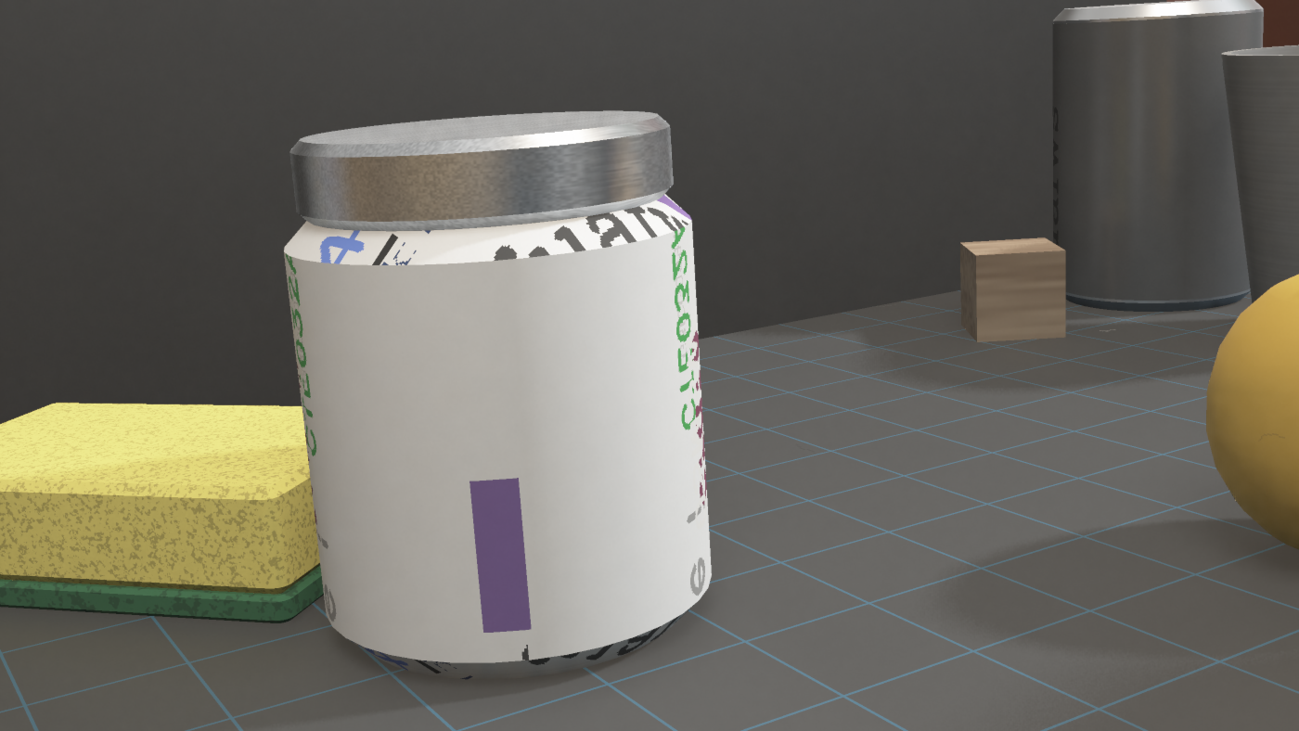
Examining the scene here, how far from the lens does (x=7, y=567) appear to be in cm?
32.3

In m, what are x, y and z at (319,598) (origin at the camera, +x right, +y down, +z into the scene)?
(-0.070, 0.050, 0.321)

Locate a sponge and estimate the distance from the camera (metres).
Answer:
[159, 511], 0.309 metres

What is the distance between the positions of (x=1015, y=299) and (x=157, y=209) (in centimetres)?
44.0

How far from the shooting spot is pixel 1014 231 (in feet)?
3.446

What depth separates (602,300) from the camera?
260mm

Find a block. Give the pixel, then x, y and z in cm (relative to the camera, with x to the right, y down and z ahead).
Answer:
[1012,289], at (12.5, -2.6, 51.8)

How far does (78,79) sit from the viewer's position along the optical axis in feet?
2.364

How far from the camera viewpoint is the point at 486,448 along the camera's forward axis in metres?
0.259

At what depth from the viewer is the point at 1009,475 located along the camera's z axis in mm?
374

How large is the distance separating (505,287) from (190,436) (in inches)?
5.00

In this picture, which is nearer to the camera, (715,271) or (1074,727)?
(1074,727)

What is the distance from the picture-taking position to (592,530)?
267 mm

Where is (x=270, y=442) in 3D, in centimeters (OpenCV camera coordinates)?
(-8.5, 1.7, 33.7)

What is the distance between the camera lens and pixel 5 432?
0.361 metres

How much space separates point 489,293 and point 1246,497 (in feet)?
0.514

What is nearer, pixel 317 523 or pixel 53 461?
pixel 317 523

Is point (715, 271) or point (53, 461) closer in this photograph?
point (53, 461)

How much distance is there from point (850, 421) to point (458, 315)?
0.201 m
